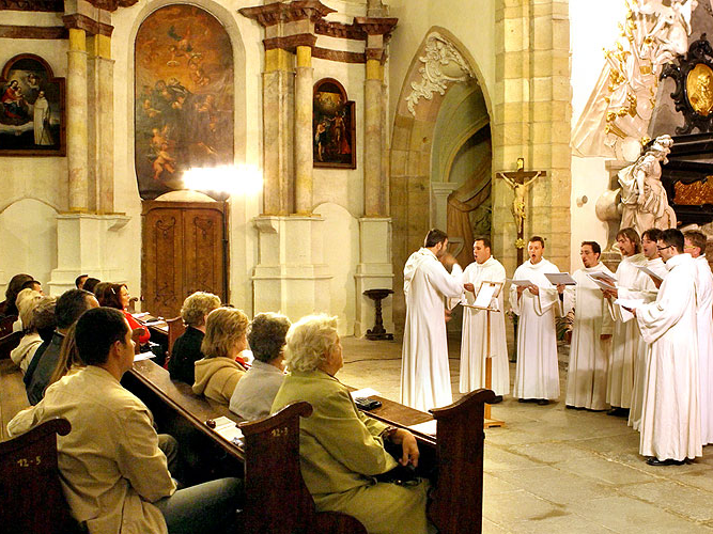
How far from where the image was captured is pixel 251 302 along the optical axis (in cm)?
1400

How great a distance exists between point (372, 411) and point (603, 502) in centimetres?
203

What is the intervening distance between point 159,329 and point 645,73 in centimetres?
763

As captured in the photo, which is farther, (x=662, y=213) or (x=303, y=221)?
(x=303, y=221)

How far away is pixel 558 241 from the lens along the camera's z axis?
431 inches

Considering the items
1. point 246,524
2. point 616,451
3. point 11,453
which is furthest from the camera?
point 616,451

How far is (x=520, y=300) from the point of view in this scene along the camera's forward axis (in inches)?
346

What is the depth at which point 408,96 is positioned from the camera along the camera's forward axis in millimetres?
14368

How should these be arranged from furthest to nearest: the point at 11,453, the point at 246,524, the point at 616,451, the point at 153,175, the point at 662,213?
the point at 153,175, the point at 662,213, the point at 616,451, the point at 246,524, the point at 11,453

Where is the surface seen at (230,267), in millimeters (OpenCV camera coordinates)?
(-2141, 9, 13859)

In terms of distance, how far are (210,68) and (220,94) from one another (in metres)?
0.46

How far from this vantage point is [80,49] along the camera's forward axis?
1231 centimetres

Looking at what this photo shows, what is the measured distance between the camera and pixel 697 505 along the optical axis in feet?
17.2

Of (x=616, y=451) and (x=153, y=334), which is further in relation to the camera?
(x=153, y=334)

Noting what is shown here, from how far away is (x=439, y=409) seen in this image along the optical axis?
3.60m

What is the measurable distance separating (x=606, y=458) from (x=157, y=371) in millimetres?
3508

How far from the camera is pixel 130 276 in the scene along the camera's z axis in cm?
1313

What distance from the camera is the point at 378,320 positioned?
1436 cm

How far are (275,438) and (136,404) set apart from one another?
0.61m

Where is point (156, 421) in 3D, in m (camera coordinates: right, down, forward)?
(-1.32, 1.02, 5.37)

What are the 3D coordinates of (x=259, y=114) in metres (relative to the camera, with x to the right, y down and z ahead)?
(-1.67, -2.61, 14.00)

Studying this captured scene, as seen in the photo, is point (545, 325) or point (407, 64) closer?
point (545, 325)

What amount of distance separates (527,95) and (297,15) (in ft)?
14.5
